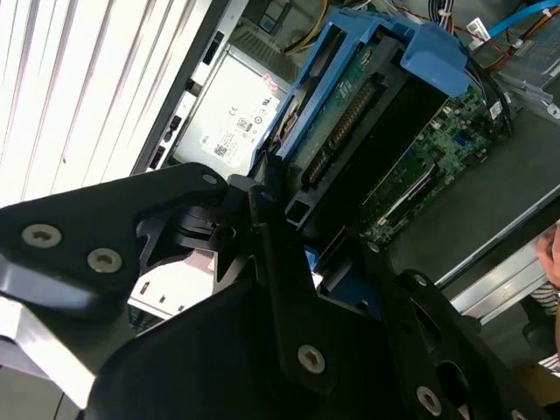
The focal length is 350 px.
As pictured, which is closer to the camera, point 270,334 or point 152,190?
point 270,334

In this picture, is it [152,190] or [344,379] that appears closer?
[344,379]

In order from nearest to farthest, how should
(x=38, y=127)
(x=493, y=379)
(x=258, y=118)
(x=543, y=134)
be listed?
1. (x=493, y=379)
2. (x=258, y=118)
3. (x=543, y=134)
4. (x=38, y=127)

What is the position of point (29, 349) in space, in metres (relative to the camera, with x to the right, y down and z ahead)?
(-0.048, 0.027, 0.066)

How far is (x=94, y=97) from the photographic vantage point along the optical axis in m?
0.466

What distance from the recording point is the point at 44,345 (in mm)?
63

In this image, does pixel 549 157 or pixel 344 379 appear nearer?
pixel 344 379

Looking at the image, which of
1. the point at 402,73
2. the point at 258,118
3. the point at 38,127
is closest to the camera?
the point at 402,73

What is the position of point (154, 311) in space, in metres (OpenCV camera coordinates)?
(-0.246, 0.206, 0.687)

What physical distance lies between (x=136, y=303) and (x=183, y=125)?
1.609 ft

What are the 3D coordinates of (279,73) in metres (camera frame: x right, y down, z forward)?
(0.001, -0.116, 0.298)

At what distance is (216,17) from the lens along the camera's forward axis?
25.6cm

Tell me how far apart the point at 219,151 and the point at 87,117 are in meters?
0.273

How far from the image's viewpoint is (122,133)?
491 millimetres

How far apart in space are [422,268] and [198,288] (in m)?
0.402

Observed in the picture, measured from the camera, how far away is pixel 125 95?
0.462 metres

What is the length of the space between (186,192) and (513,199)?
37.2 centimetres

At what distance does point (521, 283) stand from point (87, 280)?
2.338 ft

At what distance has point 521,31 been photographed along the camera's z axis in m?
0.335

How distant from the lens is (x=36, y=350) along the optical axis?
2.56 inches

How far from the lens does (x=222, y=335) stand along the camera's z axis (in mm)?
68

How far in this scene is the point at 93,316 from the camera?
6.5 cm

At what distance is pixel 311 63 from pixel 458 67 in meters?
0.106
